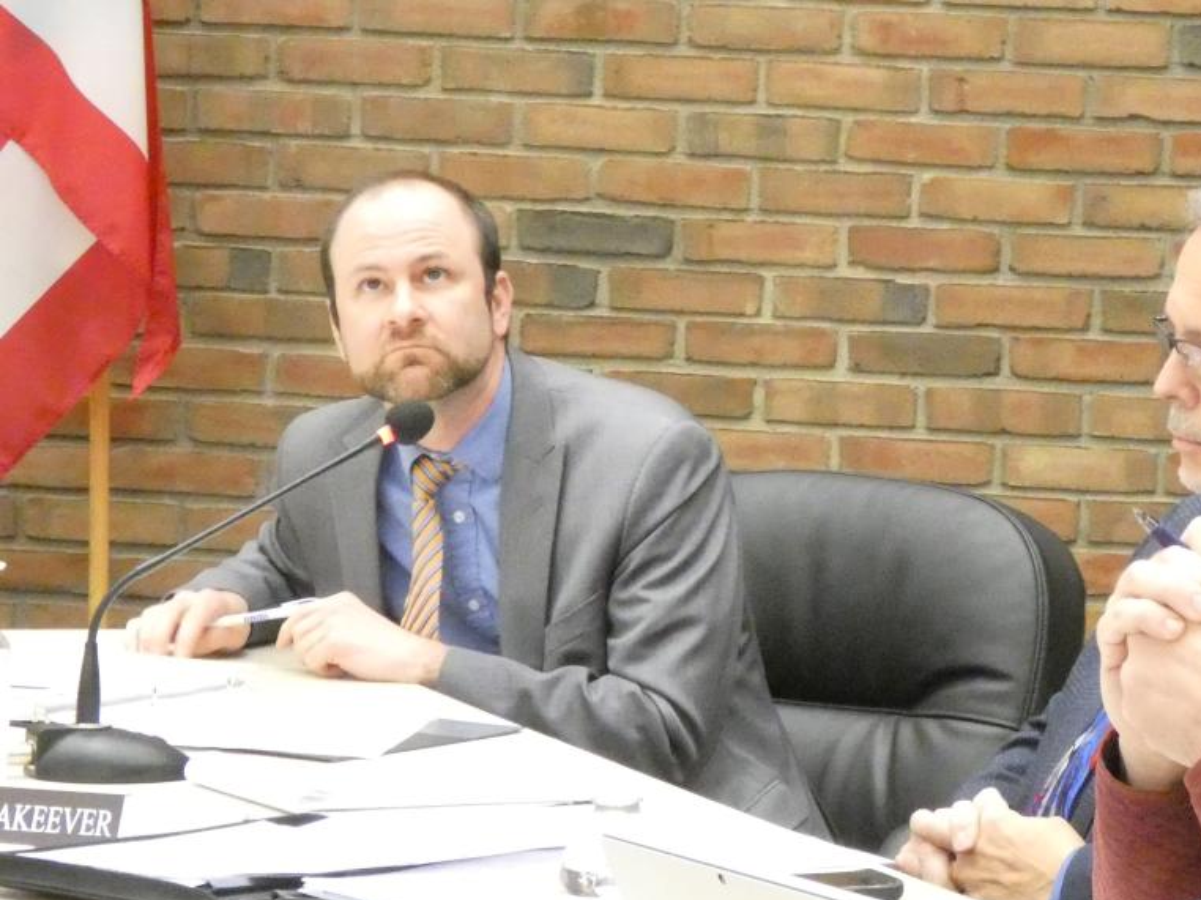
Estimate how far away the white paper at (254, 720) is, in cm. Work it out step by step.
Opposite edges: (115, 716), (425, 724)
Physical size ≈ 32.8 cm
Size in pixels = √((425 - 115)² + (724 - 716)²) = 310 px
Focal length ≈ 5150 px
Depth = focal length × physical size / size in pixels = 5150 × 32.8 / 310 = 544.9 cm
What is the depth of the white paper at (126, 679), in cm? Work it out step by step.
Opposite edges: (5, 697), (242, 676)
Physical size ≈ 25.9 cm
Size in pixels = √((242 - 5)² + (697 - 676)²) = 238 px
Depth = focal length × physical size / size in pixels = 5150 × 25.9 / 238 = 560.4 cm
